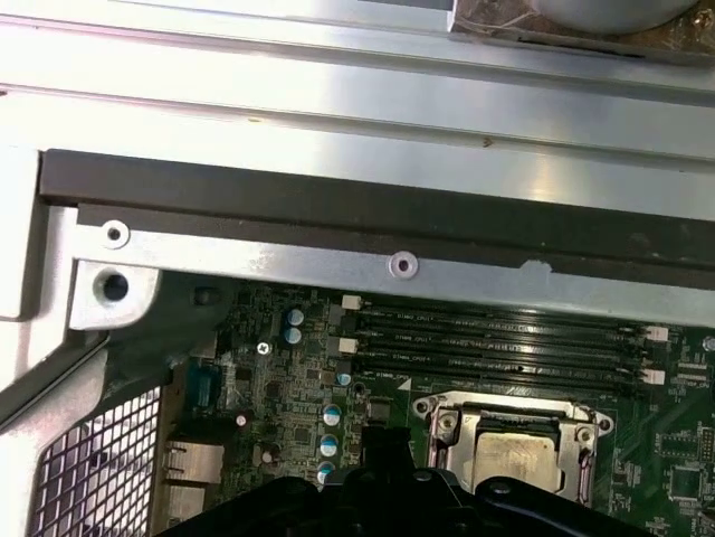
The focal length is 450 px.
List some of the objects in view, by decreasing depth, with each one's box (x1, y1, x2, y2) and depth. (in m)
1. silver screw: [703, 336, 715, 351]; 0.225 m
2. black memory slot: [358, 305, 636, 346]; 0.223 m
3. black memory slot: [356, 330, 640, 369]; 0.223 m
4. green computer motherboard: [180, 283, 715, 537]; 0.222 m
5. black memory slot: [354, 354, 640, 396]; 0.221 m
6. silver screw: [439, 415, 455, 431]; 0.218 m
7. silver screw: [489, 481, 511, 494]; 0.106 m

